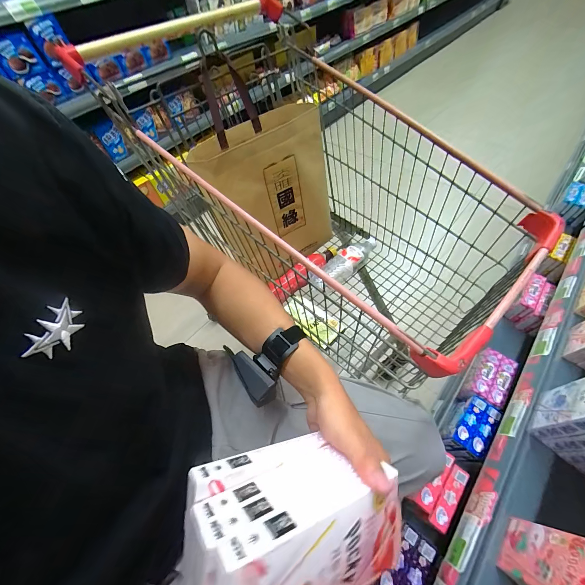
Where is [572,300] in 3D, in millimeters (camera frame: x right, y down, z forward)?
(623, 18, 579)

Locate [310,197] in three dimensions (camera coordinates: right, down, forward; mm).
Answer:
(45, -233, 636)

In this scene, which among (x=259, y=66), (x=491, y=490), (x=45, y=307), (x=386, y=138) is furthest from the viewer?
(x=259, y=66)

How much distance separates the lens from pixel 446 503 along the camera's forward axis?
1.834 ft

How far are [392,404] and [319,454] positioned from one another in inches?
8.13

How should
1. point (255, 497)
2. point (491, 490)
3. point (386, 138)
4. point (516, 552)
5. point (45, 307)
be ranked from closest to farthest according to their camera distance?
point (45, 307) < point (255, 497) < point (516, 552) < point (491, 490) < point (386, 138)

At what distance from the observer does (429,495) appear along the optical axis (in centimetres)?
56.9

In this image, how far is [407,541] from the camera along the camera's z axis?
20.88 inches

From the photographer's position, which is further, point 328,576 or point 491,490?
point 491,490

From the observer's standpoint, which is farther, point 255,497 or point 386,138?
point 386,138

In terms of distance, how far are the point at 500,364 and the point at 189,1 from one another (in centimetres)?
184.7

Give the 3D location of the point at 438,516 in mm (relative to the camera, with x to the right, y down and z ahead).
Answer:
(307, 472, 549)

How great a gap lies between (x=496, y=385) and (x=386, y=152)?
66.8 centimetres

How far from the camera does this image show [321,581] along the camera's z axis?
169 mm

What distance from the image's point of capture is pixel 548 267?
0.927 m

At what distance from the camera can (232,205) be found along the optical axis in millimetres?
391

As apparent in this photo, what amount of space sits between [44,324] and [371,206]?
2.298 ft

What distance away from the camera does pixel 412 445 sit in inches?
14.52

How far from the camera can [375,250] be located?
74.4cm

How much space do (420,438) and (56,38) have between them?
1.447 m

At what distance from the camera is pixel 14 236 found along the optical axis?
144 mm

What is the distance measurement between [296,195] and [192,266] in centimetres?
36.5

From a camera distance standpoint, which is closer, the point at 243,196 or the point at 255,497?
the point at 255,497
